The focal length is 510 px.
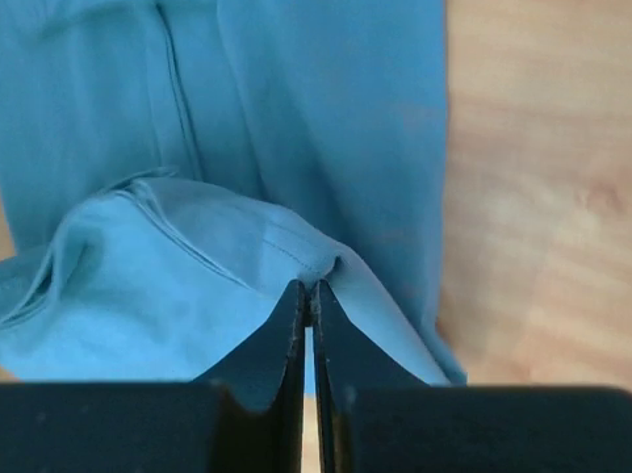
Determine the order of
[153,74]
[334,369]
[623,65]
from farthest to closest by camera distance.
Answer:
[153,74], [623,65], [334,369]

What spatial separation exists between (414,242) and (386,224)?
1.6cm

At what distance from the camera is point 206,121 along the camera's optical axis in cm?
25.9

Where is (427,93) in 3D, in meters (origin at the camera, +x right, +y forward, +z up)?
(0.053, 0.238, 0.067)

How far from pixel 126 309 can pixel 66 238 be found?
4.6 centimetres

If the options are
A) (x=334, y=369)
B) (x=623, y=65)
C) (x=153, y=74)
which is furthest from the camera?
(x=153, y=74)

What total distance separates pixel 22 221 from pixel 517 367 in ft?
0.970

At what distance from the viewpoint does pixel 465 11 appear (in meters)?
0.225

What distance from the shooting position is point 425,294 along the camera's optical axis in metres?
0.248

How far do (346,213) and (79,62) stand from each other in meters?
0.164

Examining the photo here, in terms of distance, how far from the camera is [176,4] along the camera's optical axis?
24.9 cm

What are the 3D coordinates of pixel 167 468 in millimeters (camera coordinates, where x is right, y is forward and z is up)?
(-9, 32, -14)

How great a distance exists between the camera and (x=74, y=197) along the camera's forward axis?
28.6cm

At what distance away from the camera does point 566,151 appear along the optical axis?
0.771ft

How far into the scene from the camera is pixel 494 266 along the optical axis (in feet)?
0.852

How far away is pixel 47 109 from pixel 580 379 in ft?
1.063

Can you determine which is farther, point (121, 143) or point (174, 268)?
point (121, 143)

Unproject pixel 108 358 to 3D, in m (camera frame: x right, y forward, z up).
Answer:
(-0.114, 0.279, -0.067)

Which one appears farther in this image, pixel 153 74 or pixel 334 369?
pixel 153 74

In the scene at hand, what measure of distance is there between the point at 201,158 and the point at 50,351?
0.141m

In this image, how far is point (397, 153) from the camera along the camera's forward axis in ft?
0.799

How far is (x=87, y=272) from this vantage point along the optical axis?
260 mm

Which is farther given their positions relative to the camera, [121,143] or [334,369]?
[121,143]
